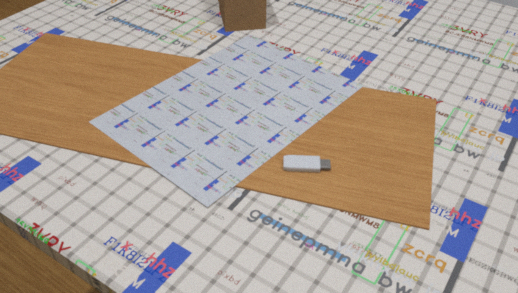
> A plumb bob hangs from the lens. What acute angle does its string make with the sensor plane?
41 degrees
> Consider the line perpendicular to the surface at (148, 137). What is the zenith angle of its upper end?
0 degrees
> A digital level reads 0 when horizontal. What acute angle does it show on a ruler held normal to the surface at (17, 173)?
90 degrees
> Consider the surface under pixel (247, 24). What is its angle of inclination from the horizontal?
90 degrees
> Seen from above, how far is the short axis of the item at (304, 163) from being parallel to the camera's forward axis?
3 degrees
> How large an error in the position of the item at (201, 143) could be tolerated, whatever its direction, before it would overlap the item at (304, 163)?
1.3cm
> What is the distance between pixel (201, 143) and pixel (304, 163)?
12.6cm
